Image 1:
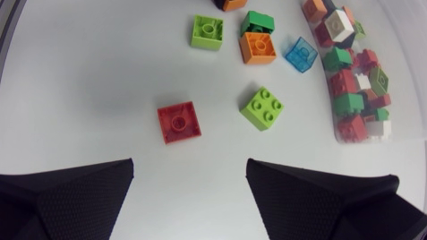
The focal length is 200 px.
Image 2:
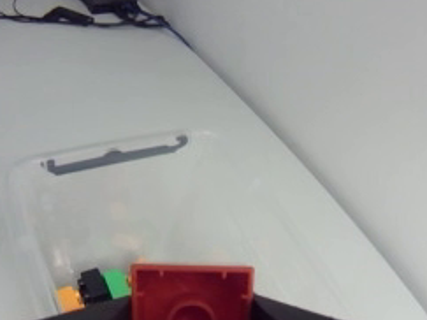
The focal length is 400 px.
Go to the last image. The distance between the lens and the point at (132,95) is 65.8 cm.
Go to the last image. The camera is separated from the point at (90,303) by 34.8 cm.
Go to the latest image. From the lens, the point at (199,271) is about 9.6 cm away.
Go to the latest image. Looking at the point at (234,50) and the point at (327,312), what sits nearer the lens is the point at (327,312).
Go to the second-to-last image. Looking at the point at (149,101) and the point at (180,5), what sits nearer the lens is the point at (149,101).
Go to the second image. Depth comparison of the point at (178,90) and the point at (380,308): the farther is the point at (178,90).
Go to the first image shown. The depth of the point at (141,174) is 17.7 cm.
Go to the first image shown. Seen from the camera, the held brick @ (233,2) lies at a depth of 21.8 cm.
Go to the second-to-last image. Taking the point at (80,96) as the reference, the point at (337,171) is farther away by 5.0 cm.
